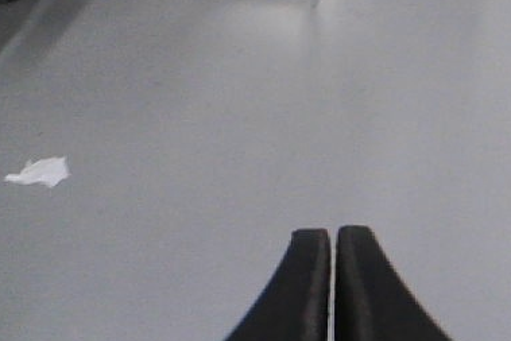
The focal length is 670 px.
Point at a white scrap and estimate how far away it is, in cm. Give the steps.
Position in the image: (49, 171)
Edge pixels: (4, 179), (67, 170)
Size in pixels = sqrt((67 - 4)^2 + (179 - 170)^2) = 64 px
True size: about 13.6 cm
Depth = focal length * true size / size in pixels = 670 * 13.6 / 64 = 142.4 cm
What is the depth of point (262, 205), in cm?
136.3
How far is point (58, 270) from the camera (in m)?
1.284
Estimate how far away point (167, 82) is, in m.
1.654
